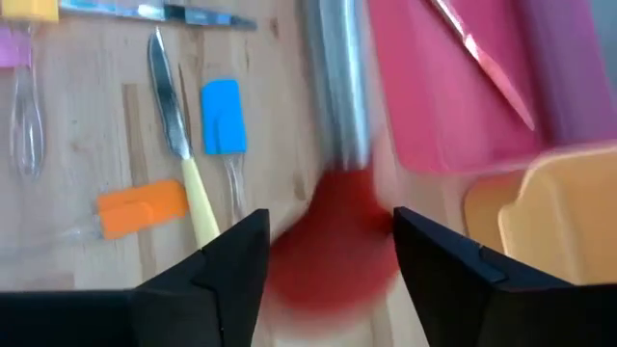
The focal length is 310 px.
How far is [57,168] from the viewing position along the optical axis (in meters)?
0.222

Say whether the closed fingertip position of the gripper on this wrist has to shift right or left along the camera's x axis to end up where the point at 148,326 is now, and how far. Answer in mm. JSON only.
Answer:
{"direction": "left", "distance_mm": 29}

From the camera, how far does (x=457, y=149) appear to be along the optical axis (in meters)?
0.303

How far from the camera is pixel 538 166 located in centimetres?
22.5

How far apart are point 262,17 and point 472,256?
0.265m

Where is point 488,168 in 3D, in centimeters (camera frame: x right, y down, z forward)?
(17.6, -0.3, 30.3)

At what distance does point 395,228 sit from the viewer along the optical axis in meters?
0.106

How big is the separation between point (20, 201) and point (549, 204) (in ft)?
1.491

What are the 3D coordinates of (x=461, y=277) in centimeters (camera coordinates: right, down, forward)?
(3.4, 2.3, 6.9)

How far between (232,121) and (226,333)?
204 mm

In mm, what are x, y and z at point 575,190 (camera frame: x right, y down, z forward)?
(266, 19, 307)

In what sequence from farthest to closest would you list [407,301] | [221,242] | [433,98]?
[433,98] > [407,301] > [221,242]

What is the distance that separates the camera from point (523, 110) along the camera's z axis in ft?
1.044

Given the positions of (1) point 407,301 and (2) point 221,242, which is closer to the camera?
(2) point 221,242

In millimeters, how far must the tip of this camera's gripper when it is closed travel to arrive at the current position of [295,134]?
167

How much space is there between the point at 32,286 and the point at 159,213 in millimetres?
93

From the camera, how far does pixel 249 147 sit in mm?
257

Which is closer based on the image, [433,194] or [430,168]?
[430,168]

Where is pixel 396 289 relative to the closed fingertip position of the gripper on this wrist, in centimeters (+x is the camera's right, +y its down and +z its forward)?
(6.8, 8.4, 16.3)

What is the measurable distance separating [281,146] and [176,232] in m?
0.106

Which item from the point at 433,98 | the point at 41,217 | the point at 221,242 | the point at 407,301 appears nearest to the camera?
the point at 221,242

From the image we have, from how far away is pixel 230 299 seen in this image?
6.5 cm

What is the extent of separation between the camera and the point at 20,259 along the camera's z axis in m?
0.211

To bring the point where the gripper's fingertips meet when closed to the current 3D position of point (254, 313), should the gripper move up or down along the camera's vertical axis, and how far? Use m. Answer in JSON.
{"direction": "down", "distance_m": 0.022}

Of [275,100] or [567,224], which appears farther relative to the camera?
[567,224]

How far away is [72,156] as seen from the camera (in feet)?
0.739

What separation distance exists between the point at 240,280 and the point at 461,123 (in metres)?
0.299
